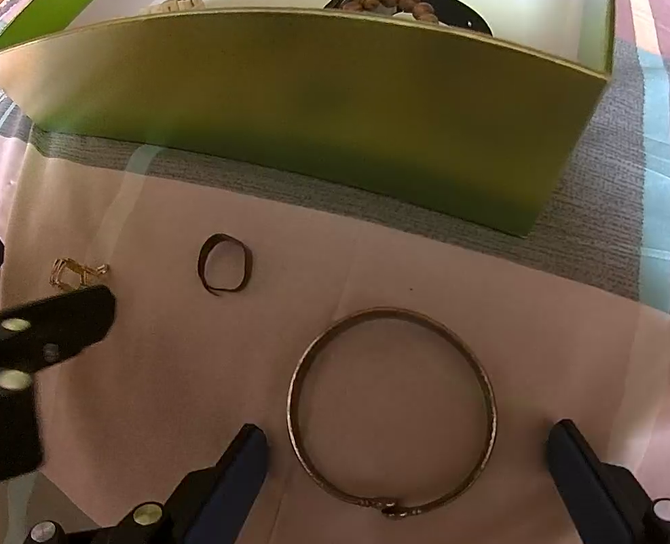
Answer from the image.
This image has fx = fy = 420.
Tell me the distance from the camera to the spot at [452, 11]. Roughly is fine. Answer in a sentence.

The spot at [452, 11] has a depth from the camera of 14 centimetres.

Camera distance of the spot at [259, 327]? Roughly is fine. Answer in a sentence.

The photo places the spot at [259, 327] at a depth of 13 centimetres.

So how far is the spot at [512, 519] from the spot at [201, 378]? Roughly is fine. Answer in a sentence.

distance from the spot at [512, 519] to the spot at [201, 378] is roughly 10 centimetres

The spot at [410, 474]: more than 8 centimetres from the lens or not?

yes

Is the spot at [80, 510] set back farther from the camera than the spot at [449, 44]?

yes

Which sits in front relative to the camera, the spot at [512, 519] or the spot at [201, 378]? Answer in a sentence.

Of the spot at [512, 519] and the spot at [201, 378], the lower depth value goes to the spot at [512, 519].

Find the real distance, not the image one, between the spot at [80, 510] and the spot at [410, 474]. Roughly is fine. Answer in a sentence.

Measured in 3D, the distance from the spot at [80, 510] to the spot at [410, 474] is 13 centimetres.

